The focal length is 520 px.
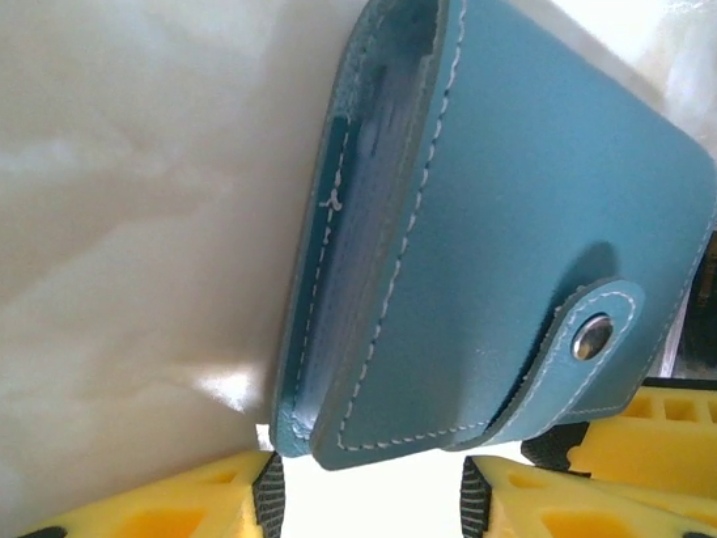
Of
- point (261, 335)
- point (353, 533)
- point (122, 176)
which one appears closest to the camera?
point (122, 176)

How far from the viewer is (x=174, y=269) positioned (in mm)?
74

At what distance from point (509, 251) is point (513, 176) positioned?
0.039 feet

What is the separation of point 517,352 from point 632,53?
8.4cm

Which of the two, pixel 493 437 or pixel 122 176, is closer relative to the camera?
pixel 122 176

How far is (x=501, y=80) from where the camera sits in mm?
69

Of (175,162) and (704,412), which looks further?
(704,412)

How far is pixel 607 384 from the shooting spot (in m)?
0.118

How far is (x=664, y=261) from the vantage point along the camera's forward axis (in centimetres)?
11.2

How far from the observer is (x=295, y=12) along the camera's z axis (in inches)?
2.86

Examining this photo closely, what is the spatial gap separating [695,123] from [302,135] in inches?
5.47

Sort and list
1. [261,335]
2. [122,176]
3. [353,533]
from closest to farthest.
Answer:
[122,176]
[261,335]
[353,533]

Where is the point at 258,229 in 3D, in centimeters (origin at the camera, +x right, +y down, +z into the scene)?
(-1.5, -0.6, 8.0)

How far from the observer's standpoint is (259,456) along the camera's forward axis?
3.36 inches

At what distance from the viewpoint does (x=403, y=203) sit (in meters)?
0.067

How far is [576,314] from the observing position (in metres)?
0.091

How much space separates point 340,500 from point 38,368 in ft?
0.231

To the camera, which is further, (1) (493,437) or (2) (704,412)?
(2) (704,412)

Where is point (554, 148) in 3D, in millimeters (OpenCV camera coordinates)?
(30, -18, 79)

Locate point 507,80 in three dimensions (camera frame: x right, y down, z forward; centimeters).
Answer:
(2.0, -2.5, 7.0)

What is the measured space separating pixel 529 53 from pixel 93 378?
76 mm

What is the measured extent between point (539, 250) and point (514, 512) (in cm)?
4.1

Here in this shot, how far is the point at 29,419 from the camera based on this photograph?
0.223 feet
